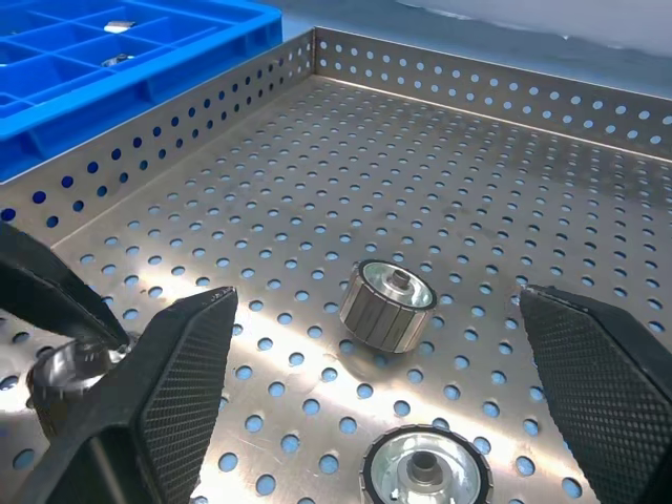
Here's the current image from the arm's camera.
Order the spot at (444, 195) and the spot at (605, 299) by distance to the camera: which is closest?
The spot at (605, 299).

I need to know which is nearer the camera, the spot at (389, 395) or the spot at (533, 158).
The spot at (389, 395).

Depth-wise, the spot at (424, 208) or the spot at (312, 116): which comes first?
The spot at (424, 208).

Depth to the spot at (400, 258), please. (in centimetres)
23cm.

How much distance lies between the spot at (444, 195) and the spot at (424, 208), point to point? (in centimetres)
2cm.

